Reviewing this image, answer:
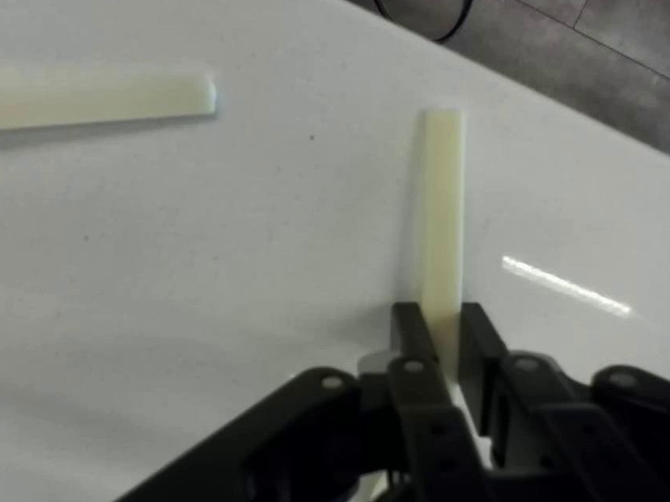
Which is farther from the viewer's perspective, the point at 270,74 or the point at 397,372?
the point at 270,74

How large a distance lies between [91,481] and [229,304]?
75 millimetres

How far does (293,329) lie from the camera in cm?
17.5

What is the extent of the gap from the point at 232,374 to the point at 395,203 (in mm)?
72

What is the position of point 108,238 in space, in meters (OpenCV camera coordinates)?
(-0.063, -0.003, 0.162)

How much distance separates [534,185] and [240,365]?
103 mm

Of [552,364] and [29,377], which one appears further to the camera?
[29,377]

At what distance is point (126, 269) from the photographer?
16.5 cm

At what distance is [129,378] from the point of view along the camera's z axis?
17.5cm

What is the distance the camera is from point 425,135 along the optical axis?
162mm

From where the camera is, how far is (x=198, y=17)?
148 mm

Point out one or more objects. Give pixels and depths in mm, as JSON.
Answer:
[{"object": "counter", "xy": [144, 280], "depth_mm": 167}]

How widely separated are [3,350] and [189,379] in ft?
0.176

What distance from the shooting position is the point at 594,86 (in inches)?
40.98

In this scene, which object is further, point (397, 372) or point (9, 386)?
point (9, 386)

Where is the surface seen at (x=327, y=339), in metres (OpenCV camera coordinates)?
(-0.002, 0.027, 0.177)

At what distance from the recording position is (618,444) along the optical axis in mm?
92

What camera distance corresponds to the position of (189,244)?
16.5 centimetres
